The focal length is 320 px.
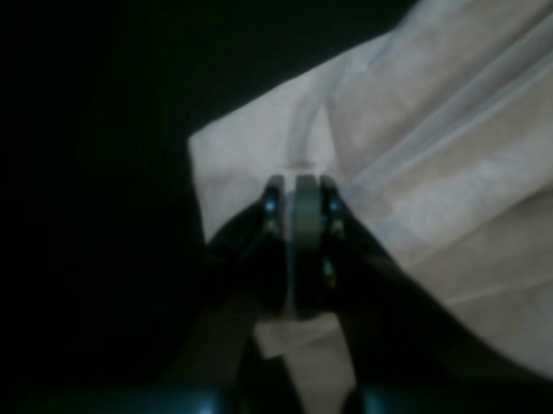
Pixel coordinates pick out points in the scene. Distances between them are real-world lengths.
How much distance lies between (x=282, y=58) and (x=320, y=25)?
0.024 metres

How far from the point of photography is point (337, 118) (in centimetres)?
14.9

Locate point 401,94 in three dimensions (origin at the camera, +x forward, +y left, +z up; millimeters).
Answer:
(142, -57, 51)

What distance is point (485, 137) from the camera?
13.2 cm

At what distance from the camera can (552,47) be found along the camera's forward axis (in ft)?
0.398

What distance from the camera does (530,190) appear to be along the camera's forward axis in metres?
0.133

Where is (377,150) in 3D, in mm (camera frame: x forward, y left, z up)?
(147, -47, 26)

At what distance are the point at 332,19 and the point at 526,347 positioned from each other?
18.7 centimetres

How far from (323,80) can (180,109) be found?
8.8 cm

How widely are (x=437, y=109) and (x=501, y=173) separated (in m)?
0.039

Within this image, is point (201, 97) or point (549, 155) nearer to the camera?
point (549, 155)

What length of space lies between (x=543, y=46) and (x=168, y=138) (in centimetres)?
18.9

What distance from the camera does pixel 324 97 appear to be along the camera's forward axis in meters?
0.152

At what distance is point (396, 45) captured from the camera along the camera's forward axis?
0.142 meters

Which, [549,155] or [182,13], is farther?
[182,13]

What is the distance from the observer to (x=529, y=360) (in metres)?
0.148

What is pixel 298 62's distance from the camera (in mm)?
165

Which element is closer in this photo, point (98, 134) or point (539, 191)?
point (539, 191)

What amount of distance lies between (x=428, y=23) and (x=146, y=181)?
0.576 ft

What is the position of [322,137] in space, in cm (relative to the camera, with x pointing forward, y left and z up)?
(15.1, -2.2, 3.3)

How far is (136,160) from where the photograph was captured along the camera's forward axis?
208mm
